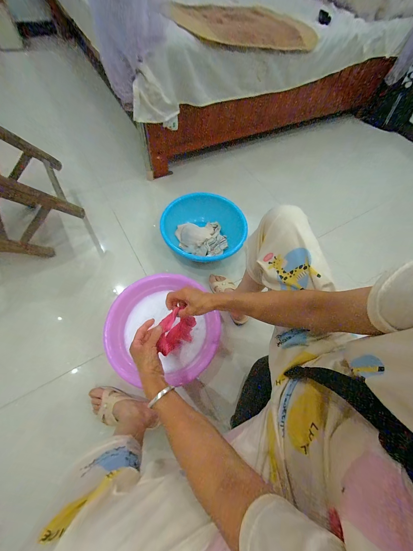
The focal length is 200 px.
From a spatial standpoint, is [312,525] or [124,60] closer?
[312,525]

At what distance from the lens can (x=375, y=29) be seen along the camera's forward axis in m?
1.114

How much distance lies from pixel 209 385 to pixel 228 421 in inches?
4.51

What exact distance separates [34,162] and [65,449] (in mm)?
1036

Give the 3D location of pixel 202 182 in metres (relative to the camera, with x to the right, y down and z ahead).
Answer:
(-0.025, -0.590, 1.263)

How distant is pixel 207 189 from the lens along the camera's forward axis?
131.1 centimetres

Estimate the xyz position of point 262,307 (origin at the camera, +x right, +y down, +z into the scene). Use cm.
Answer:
(11.5, 6.6, 40.7)

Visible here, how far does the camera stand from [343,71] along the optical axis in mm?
1141

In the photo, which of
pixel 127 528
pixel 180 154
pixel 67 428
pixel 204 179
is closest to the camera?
pixel 127 528

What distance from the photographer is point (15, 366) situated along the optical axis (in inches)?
27.35

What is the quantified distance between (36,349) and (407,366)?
101.8cm

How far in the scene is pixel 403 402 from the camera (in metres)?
0.171

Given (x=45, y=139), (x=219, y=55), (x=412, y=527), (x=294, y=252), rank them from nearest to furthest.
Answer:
(x=412, y=527), (x=294, y=252), (x=219, y=55), (x=45, y=139)

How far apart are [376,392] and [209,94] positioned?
1.141m

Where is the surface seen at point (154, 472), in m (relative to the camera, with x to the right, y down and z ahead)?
(-0.081, 0.302, 0.304)

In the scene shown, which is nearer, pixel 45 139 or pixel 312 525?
pixel 312 525

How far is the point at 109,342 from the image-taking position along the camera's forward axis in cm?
59.3

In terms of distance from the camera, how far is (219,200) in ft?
2.940

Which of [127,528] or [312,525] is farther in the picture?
[127,528]

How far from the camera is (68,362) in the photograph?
768mm

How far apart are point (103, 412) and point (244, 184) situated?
130.9 cm

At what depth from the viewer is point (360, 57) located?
1.222 meters

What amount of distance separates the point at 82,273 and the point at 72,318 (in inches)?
7.51
